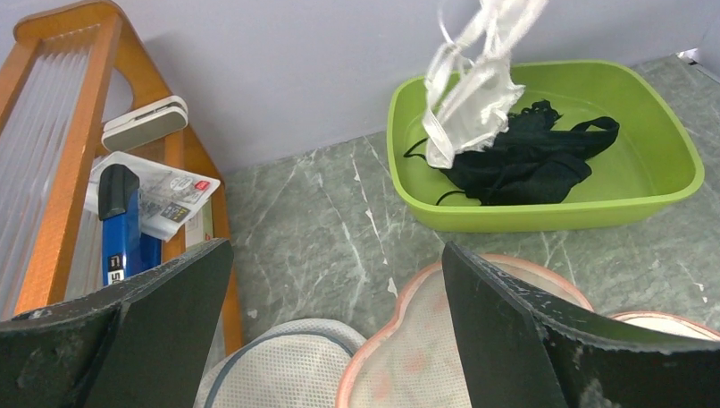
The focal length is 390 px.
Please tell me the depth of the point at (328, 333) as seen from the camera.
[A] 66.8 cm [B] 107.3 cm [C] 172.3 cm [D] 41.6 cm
D
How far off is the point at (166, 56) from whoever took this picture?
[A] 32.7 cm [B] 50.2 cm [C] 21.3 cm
B
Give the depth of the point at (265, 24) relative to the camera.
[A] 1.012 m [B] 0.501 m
B
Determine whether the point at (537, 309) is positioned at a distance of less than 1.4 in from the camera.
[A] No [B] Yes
A
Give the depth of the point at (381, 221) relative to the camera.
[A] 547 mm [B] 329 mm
A
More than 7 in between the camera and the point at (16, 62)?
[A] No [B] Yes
B
